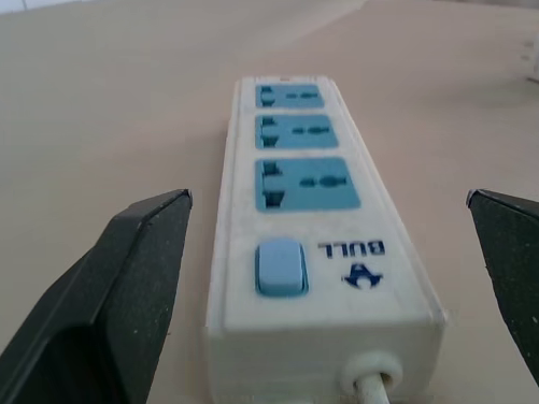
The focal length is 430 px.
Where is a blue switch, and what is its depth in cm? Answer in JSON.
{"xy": [280, 257], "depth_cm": 11.2}
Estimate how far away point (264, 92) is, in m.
0.237
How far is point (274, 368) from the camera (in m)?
0.105
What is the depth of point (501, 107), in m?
0.307
